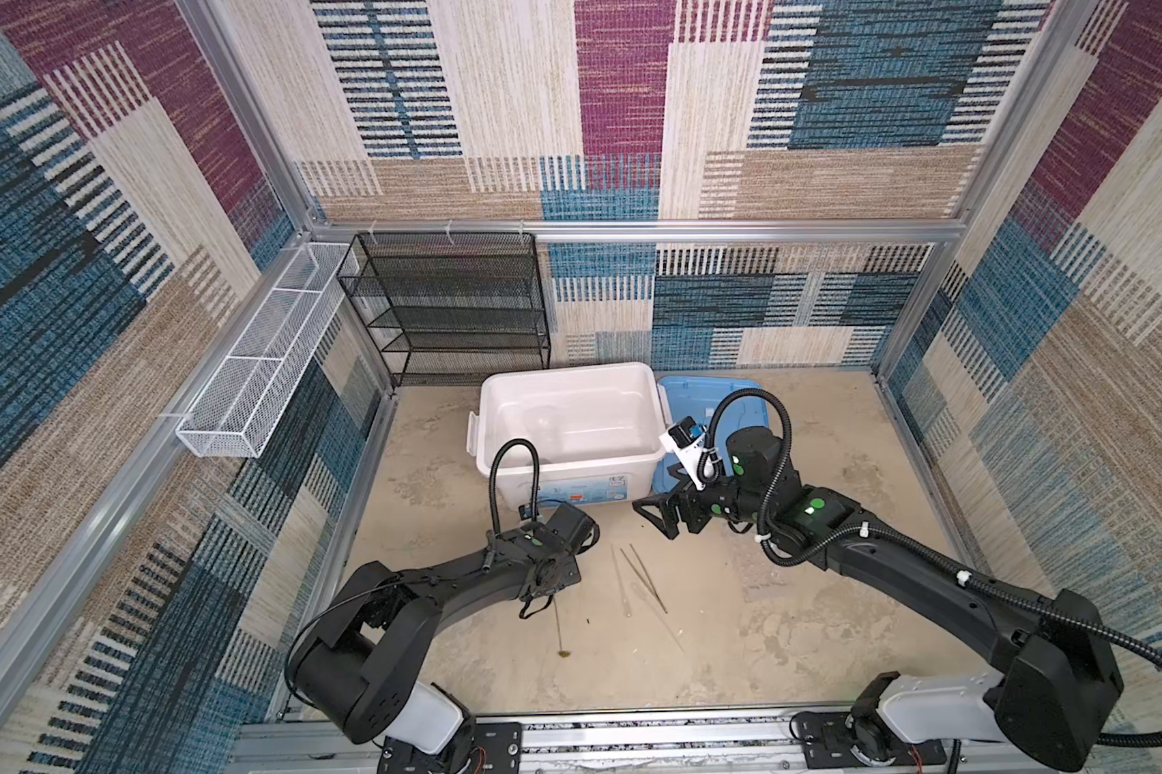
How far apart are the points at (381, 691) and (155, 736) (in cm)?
43.8
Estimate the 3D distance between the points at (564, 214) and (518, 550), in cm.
63.9
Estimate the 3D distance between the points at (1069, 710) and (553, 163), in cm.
95.3
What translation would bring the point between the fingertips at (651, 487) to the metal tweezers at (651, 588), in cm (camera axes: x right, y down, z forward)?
0.9, 19.1, 12.3
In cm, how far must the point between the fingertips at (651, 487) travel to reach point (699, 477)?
11.6
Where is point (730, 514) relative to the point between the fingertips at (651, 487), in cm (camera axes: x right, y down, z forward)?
9.5, 2.2, -11.0
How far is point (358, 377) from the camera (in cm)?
115.1
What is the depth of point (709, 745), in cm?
76.1
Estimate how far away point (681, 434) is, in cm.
67.2
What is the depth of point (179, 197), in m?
0.68
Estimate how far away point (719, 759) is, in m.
0.74
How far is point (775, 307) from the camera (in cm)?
116.1
